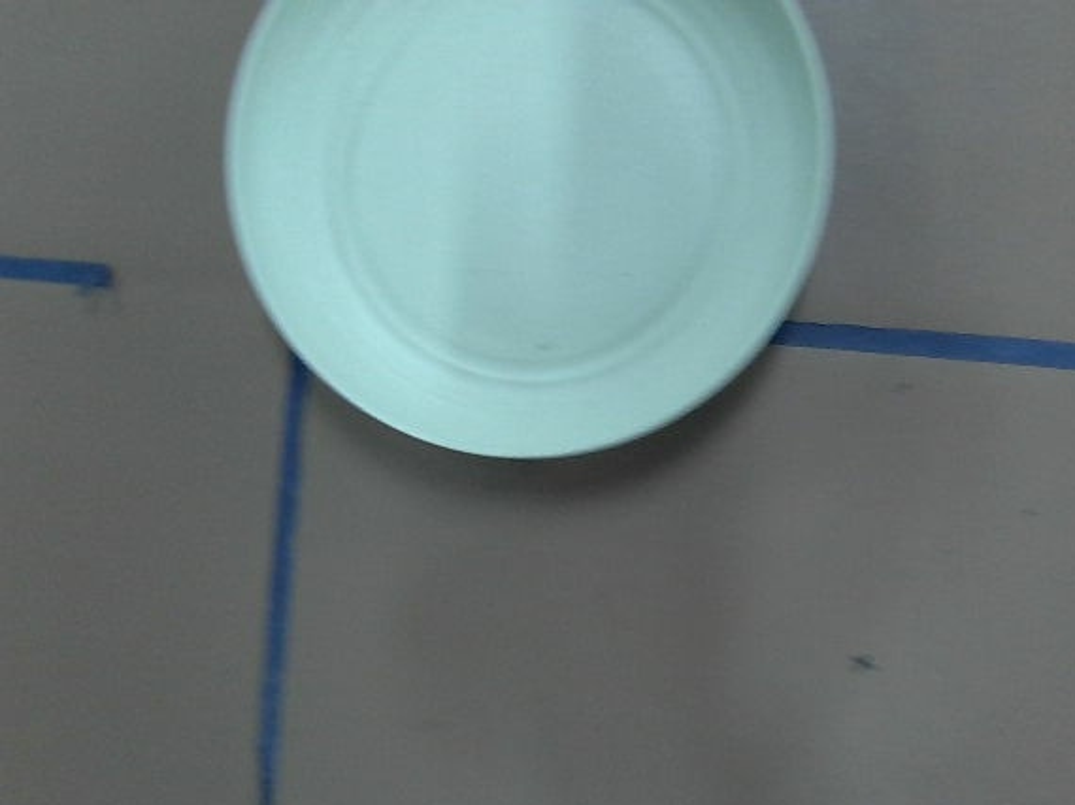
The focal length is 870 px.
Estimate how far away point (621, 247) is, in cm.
34.5
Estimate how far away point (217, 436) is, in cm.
37.0
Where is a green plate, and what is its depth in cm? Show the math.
Position in the image: (529, 208)
Edge pixels: (232, 229), (823, 229)
Apparent size = 823 - 232 = 591 px
Real size ≈ 22.5 cm
Distance = focal length * real size / apparent size = 870 * 22.5 / 591 = 33.1 cm
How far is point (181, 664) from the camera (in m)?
0.373
